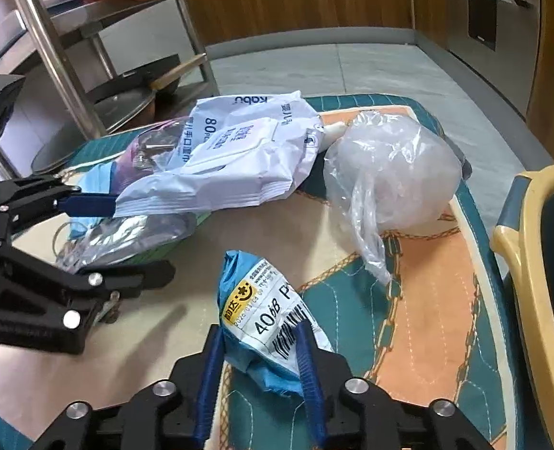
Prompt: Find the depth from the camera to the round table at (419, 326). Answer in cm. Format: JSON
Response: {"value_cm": 13.2}

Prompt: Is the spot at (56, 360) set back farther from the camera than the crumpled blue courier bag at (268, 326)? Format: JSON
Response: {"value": true}

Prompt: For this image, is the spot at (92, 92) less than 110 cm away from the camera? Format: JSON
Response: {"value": true}

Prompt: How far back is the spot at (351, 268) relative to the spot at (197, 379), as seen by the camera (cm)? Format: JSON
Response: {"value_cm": 8.8}

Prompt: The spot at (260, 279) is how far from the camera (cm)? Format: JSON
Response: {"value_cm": 12.0}

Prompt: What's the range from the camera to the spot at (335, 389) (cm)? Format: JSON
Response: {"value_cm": 7.6}

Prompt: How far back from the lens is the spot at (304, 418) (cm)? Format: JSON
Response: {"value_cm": 11.3}

